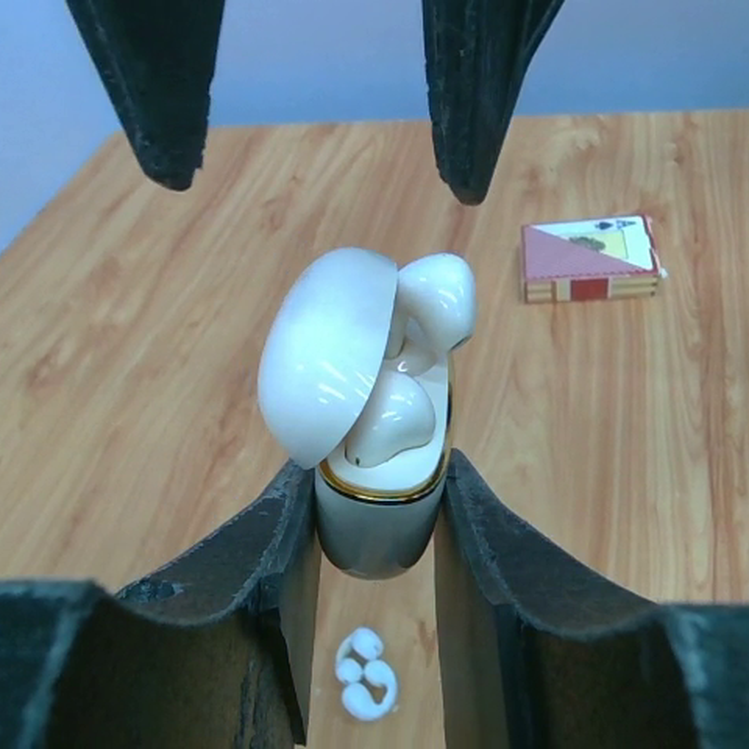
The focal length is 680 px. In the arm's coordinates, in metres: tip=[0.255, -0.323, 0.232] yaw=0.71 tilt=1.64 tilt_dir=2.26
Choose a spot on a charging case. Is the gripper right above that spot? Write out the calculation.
Charging case: pixel (323, 354)
Spot straight below the gripper: (381, 459)
Error right in the picture ≈ 0.003 m
Error up in the picture ≈ -0.018 m, after correcting for the viewing angle (in raw pixels, the point is above the landing spot)
Picture right, in the arm's axes = (cos(yaw), sin(yaw)) = (cos(0.71), sin(0.71)) = (0.758, 0.652)
Picture up, in the arm's axes = (-sin(yaw), cos(yaw)) = (-0.652, 0.758)
Move = error right × picture right + error up × picture up = 0.003 × (0.758, 0.652) + (-0.018) × (-0.652, 0.758) = (0.014, -0.012) m
New position = tip + move = (0.255, -0.323) + (0.014, -0.012) = (0.269, -0.335) m
Distance to move = √(0.014² + (-0.012)²) = 0.018 m
Lined up (within 0.02 m)? 0.018 < 0.02, so yes
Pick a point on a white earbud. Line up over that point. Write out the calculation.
White earbud: pixel (392, 429)
Spot straight below the gripper: (381, 459)
Error right in the picture ≈ 0.010 m
Error up in the picture ≈ -0.023 m, after correcting for the viewing angle (in raw pixels, the point is above the landing spot)
Picture right, in the arm's axes = (cos(yaw), sin(yaw)) = (cos(0.71), sin(0.71)) = (0.758, 0.652)
Picture up, in the arm's axes = (-sin(yaw), cos(yaw)) = (-0.652, 0.758)
Move = error right × picture right + error up × picture up = 0.010 × (0.758, 0.652) + (-0.023) × (-0.652, 0.758) = (0.023, -0.011) m
New position = tip + move = (0.255, -0.323) + (0.023, -0.011) = (0.278, -0.334) m
Distance to move = √(0.023² + (-0.011)²) = 0.025 m
Lined up before the move (within 0.02 m)? 0.025 ≥ 0.02, so no
